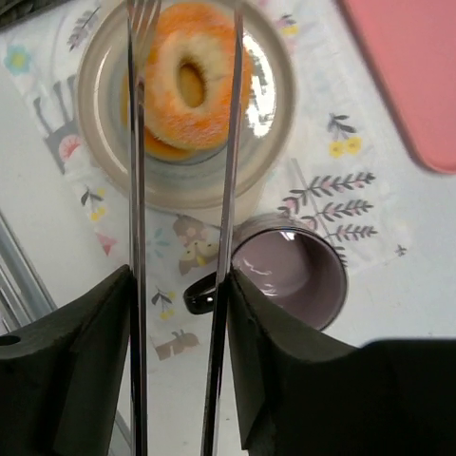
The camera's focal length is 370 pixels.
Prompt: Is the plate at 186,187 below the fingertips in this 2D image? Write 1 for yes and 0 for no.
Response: 0.

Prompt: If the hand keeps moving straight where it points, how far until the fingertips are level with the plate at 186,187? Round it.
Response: Still 16 centimetres.

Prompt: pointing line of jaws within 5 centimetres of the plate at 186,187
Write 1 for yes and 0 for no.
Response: 0

